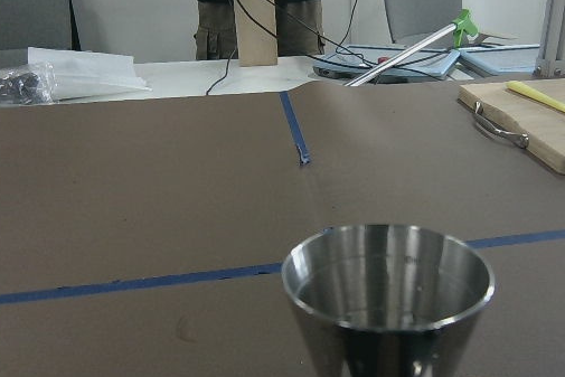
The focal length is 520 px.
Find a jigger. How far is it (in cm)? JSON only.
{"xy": [389, 298], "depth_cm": 19.5}
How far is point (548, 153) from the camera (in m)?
0.461
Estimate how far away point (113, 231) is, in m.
0.373
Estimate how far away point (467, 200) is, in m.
0.408
